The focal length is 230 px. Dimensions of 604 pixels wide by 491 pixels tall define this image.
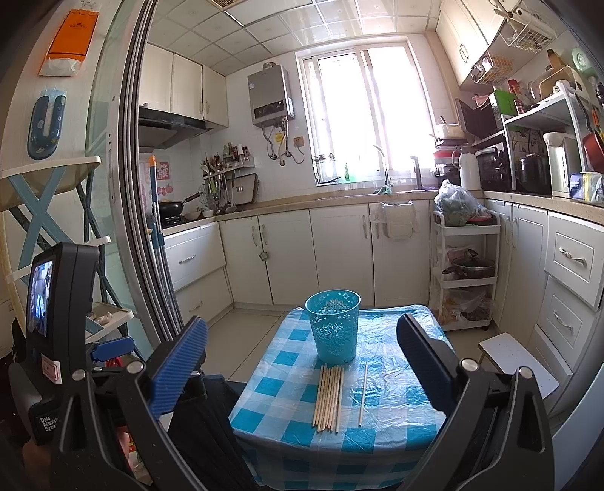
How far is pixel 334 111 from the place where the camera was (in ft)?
5.724

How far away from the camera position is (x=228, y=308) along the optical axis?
5.876 feet

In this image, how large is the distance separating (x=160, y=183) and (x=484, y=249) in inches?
97.72

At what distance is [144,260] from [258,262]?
117.2 cm

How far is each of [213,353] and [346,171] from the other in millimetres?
1690

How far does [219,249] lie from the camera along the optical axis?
1670 mm

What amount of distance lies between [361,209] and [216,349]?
1242 mm

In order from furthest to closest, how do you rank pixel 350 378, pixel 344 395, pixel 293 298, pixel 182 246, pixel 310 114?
1. pixel 310 114
2. pixel 293 298
3. pixel 182 246
4. pixel 350 378
5. pixel 344 395

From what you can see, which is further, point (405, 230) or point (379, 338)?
point (405, 230)

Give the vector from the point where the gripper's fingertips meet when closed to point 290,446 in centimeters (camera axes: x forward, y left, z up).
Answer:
(17.8, 2.1, -30.9)

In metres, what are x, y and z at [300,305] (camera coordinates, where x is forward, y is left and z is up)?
(1.643, 0.013, -0.381)

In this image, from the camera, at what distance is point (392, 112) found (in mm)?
1589

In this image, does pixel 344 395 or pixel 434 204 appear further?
pixel 434 204

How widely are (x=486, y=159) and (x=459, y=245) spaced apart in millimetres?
693

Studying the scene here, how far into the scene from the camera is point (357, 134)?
1.735 m

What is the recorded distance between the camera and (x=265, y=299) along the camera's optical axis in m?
1.722

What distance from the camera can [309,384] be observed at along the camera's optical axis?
1.540 feet

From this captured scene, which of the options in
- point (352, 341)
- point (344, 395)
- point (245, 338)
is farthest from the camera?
point (245, 338)

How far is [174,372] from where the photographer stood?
0.234 ft

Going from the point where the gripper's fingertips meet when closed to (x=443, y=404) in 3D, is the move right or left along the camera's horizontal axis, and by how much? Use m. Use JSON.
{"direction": "right", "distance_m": 0.050}

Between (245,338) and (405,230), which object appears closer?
(405,230)

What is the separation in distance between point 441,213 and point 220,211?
176.6cm

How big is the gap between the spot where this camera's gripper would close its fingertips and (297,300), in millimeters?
1537

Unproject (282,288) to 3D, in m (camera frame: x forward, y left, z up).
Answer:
(1.644, 0.137, -0.257)

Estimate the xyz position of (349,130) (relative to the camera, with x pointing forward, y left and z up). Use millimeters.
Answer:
(1749, -403, 1031)

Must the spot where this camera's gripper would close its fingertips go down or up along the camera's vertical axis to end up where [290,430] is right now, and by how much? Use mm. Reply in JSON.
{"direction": "down", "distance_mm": 296}

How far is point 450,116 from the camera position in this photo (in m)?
1.350
